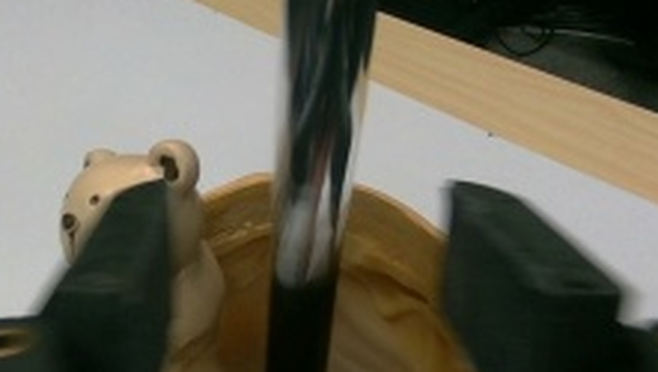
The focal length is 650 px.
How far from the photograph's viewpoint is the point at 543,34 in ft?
5.884

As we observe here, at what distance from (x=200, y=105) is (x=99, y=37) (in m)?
0.106

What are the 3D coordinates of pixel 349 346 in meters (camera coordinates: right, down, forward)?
(0.005, 0.045, 0.181)

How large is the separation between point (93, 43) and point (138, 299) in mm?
340

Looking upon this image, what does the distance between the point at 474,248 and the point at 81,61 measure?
31.8cm

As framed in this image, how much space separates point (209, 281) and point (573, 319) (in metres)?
0.068

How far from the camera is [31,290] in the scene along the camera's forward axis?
22.0cm

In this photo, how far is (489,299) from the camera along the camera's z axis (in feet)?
0.275

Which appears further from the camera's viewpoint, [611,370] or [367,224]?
[367,224]

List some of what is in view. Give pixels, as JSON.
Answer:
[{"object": "black pen", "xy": [305, 284]}]

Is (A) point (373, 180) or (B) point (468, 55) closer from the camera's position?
(A) point (373, 180)

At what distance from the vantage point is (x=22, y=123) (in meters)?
0.303

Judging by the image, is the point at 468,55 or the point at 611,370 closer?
the point at 611,370

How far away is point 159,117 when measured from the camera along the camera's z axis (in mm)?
308

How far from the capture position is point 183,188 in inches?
3.76

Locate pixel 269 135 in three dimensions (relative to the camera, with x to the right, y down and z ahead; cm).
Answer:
(-2.8, -2.3, 29.9)

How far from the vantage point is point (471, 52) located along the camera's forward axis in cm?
40.9

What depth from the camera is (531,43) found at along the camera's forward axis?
69.08 inches
